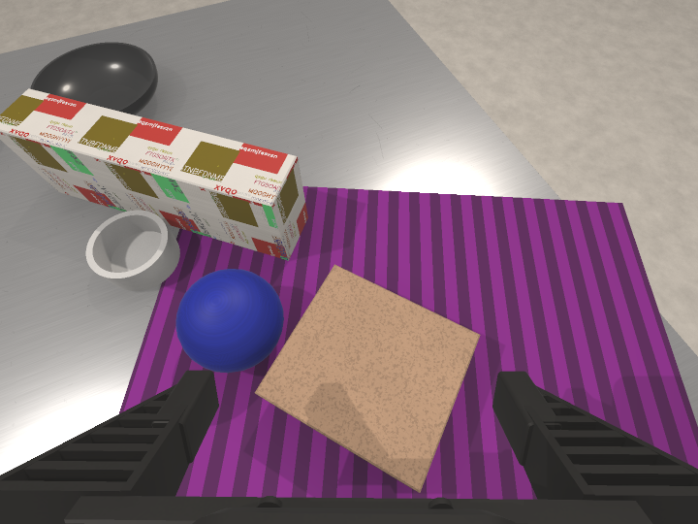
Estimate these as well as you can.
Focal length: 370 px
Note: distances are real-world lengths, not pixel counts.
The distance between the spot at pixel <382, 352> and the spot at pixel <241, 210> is 0.11 m.
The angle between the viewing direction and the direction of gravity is 27 degrees.
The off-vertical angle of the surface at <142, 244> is 90 degrees.
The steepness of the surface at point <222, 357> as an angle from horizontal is 61 degrees.
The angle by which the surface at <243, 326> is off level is 38 degrees.
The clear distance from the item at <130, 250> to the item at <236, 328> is 0.04 m.
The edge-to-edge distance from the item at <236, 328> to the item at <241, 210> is 0.03 m.
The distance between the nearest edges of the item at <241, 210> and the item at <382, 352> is 0.04 m.
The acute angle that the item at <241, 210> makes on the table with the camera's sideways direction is 18 degrees.
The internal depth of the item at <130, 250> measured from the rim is 0.02 m.
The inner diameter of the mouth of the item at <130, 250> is 0.04 m.
